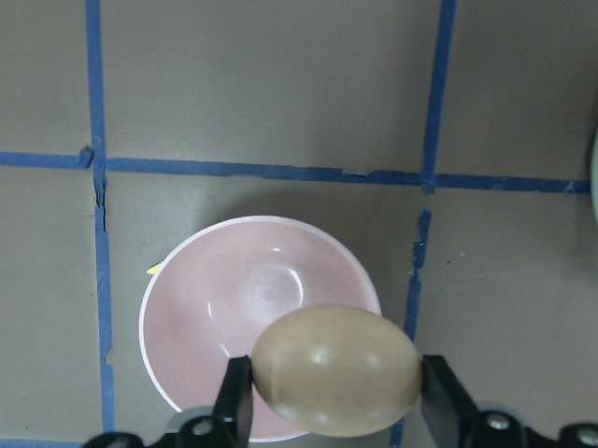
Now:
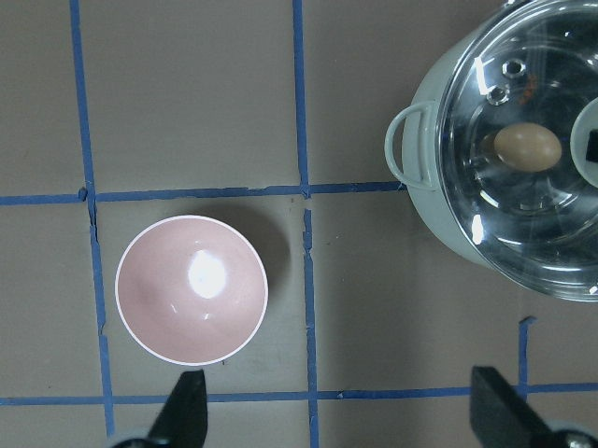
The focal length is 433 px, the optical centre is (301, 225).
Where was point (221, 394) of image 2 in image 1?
out of view
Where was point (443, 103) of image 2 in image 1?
out of view
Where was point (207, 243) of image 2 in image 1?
[275, 248]
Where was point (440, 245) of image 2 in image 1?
out of view
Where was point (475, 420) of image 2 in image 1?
on the gripper
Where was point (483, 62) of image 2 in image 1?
out of view
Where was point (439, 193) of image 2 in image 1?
out of view
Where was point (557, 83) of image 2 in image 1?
out of view
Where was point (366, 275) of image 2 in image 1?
[496, 310]
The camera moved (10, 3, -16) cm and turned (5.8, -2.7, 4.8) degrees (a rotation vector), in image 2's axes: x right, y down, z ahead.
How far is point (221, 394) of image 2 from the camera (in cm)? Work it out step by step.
Same point in image 1: out of view, so can't triangulate
Depth by eye ≈ 50.0 cm
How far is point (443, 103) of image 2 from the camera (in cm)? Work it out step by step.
Same point in image 1: out of view, so can't triangulate
Depth by eye ≈ 33.6 cm
